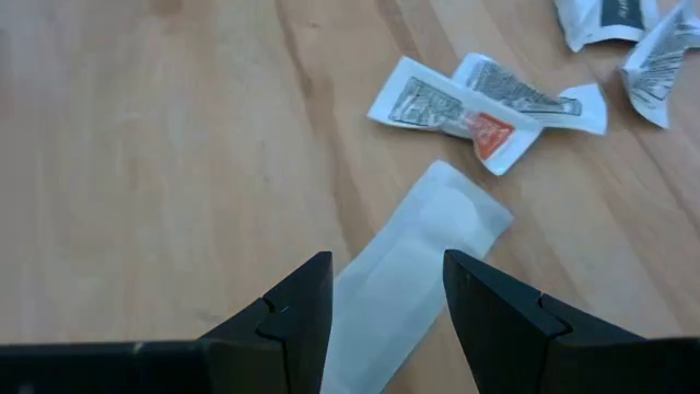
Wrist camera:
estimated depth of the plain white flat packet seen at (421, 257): 12.5 centimetres
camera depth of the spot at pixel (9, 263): 13.9 centimetres
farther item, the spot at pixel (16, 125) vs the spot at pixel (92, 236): the spot at pixel (16, 125)
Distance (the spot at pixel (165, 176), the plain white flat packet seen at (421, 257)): 10.9 centimetres
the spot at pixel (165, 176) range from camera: 14.7 centimetres
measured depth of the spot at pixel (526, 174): 13.4 centimetres
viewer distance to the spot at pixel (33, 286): 13.5 centimetres
